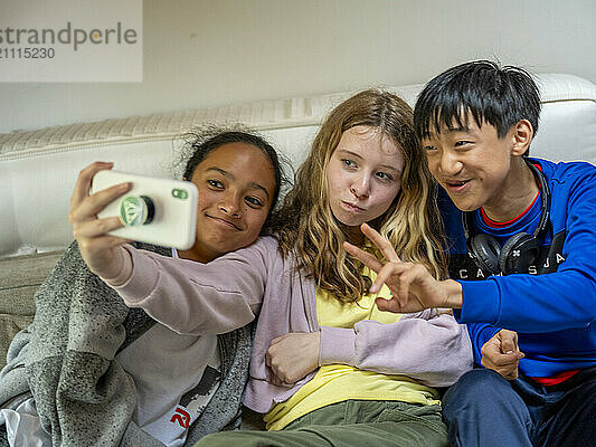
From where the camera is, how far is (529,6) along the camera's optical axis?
5.71 ft

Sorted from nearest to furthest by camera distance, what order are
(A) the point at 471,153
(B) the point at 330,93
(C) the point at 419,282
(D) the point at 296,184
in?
(C) the point at 419,282 < (A) the point at 471,153 < (D) the point at 296,184 < (B) the point at 330,93

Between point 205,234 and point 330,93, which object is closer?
point 205,234

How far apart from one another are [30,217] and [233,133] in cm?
47

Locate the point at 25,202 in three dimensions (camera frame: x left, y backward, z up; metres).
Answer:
(0.54, -1.55, 0.04)

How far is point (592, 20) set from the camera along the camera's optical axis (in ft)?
5.70

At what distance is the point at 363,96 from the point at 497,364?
51 cm

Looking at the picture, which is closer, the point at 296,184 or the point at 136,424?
the point at 136,424

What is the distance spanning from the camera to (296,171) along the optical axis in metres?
1.47

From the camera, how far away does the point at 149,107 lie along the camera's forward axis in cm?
182

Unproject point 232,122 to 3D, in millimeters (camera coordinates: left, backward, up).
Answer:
(132, -1553, 203)

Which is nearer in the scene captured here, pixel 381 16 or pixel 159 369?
pixel 159 369

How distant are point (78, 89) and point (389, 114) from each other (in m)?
0.89

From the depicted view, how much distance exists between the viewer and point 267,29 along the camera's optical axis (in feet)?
5.85

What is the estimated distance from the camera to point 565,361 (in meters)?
1.18

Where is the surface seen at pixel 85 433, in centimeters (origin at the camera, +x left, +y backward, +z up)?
(29, -106, -29)

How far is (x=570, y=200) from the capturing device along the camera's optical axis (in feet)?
3.81

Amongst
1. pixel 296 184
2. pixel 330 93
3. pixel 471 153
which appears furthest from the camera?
pixel 330 93

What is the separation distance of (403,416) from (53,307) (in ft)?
1.77

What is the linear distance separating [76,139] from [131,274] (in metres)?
0.74

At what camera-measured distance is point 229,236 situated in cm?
124

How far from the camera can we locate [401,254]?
1282 mm

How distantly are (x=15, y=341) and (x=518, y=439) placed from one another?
788 millimetres
